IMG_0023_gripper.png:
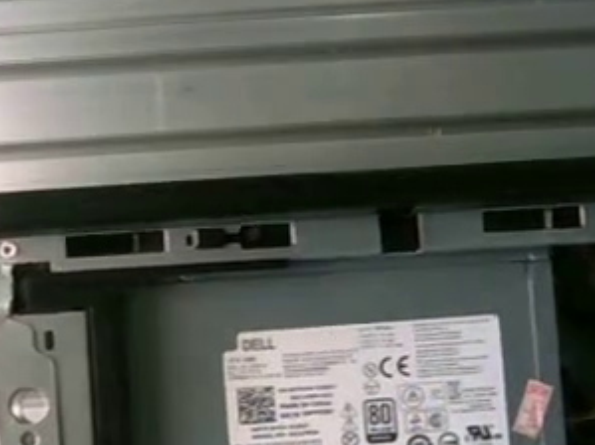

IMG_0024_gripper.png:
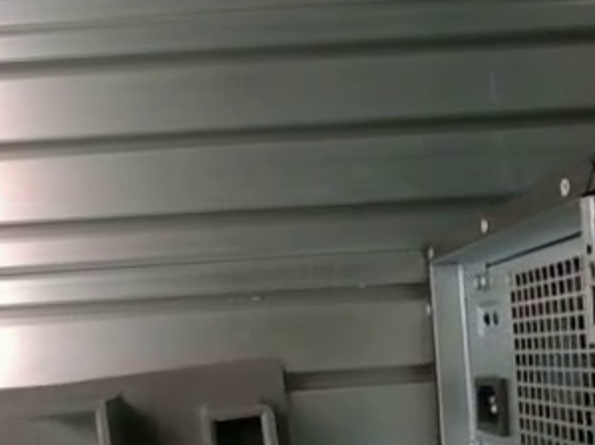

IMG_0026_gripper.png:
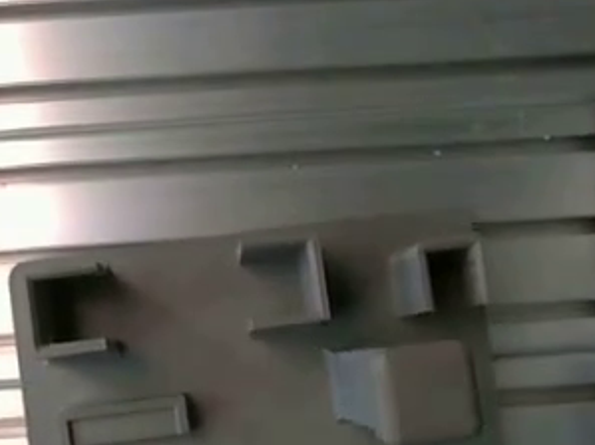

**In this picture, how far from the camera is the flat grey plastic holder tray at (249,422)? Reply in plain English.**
The camera is 0.353 metres from the flat grey plastic holder tray at (249,422).

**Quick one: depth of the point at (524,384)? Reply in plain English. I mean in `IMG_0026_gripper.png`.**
Its depth is about 0.378 metres.

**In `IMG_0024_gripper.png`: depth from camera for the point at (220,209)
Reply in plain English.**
Close to 0.380 metres.

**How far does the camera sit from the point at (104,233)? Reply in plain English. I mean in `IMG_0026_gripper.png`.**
I'd say 0.367 metres.

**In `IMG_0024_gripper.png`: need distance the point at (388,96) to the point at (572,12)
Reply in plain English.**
Somewhere around 0.098 metres.

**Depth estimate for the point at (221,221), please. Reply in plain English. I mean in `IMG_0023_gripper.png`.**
Around 0.211 metres.

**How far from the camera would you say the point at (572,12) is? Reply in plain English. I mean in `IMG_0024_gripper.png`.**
Close to 0.414 metres.

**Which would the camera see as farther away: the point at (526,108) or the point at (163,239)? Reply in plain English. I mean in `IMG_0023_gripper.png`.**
Farther: the point at (526,108)

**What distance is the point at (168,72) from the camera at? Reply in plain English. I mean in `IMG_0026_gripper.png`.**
Somewhere near 0.385 metres.

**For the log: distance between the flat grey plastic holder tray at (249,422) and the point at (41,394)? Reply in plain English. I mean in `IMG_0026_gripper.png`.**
Just about 0.097 metres.

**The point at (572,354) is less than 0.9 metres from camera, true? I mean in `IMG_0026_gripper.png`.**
Yes

